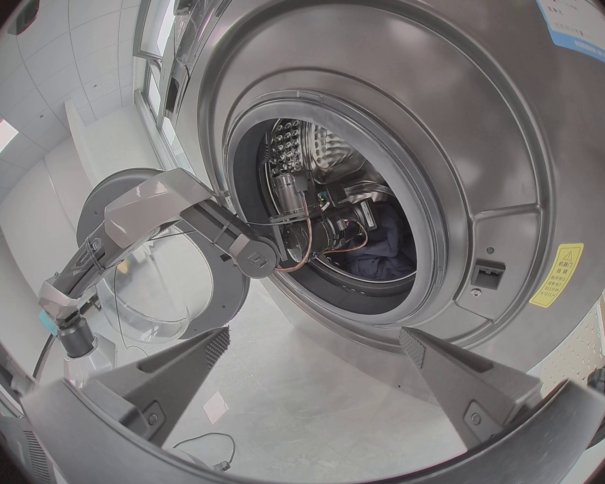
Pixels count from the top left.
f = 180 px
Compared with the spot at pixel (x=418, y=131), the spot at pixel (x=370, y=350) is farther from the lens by 21.4 centimeters.
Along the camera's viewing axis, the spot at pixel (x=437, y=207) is 9.7 centimeters out.
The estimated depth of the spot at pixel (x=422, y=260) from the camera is 12.5 centimeters.
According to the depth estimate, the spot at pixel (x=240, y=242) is 22.8 centimeters from the camera.
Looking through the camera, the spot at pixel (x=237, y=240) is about 22.9 centimeters away.
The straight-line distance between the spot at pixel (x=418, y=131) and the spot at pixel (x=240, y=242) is 21.5 centimeters.
